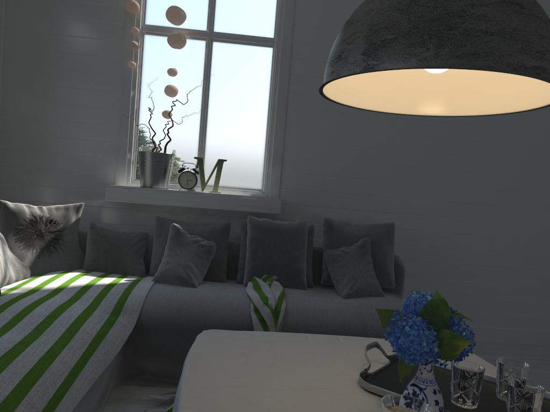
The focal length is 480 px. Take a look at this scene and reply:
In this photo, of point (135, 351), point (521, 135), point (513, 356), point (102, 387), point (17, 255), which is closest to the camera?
point (102, 387)

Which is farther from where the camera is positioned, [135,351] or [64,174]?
[64,174]

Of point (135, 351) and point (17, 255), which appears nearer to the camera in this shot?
point (135, 351)

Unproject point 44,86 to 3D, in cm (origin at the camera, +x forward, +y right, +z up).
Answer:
(418, -202, 112)

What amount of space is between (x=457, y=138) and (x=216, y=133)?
7.44ft

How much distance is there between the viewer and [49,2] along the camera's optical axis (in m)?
4.14

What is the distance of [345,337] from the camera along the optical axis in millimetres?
2031

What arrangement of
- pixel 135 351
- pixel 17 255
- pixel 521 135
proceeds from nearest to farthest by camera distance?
1. pixel 135 351
2. pixel 17 255
3. pixel 521 135

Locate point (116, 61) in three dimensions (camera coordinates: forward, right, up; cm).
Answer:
(421, -140, 135)

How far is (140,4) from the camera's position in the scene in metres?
4.22

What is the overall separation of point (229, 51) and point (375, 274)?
2.38 metres

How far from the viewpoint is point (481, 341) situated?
4563mm

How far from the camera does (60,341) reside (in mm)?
2323

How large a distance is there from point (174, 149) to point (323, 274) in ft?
5.46

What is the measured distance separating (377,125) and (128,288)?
2.64 meters

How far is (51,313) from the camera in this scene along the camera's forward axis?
2587mm

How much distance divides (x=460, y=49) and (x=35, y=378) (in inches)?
76.5

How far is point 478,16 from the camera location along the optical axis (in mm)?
966

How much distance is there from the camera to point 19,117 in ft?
13.7

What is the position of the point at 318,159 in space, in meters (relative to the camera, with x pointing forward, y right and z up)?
(4.41, 0.40, 0.51)

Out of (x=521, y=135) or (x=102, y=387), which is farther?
(x=521, y=135)

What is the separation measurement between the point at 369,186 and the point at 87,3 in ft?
9.85

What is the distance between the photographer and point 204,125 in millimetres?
4358
